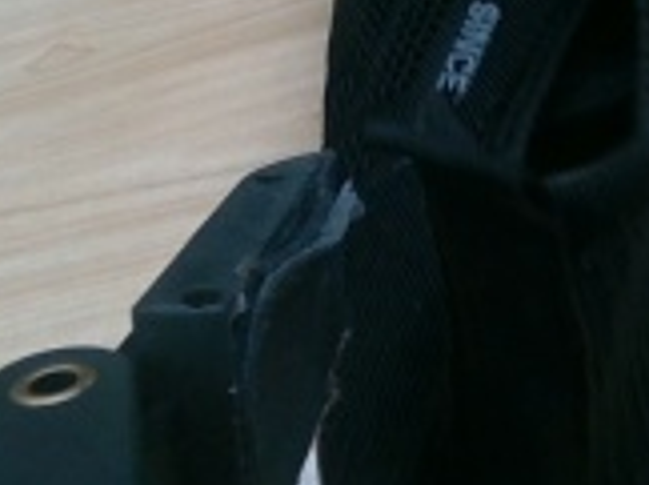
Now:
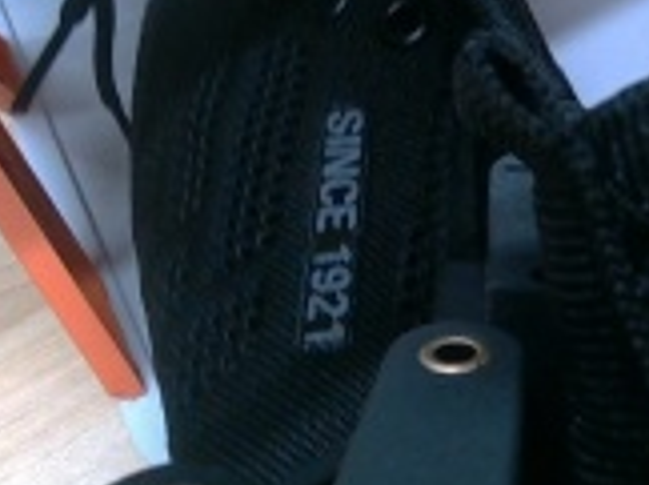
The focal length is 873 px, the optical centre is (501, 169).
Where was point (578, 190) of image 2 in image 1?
moved
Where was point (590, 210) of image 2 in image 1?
moved
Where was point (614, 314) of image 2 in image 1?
moved
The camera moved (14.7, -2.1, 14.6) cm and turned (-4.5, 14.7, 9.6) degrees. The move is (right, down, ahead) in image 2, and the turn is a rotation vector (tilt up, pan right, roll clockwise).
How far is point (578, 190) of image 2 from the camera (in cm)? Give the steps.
Same point in image 1: it moved, so can't triangulate
Estimated depth ~ 7.8 cm
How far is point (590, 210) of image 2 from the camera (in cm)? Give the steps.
Same point in image 1: it moved, so can't triangulate
Estimated depth ~ 7.7 cm
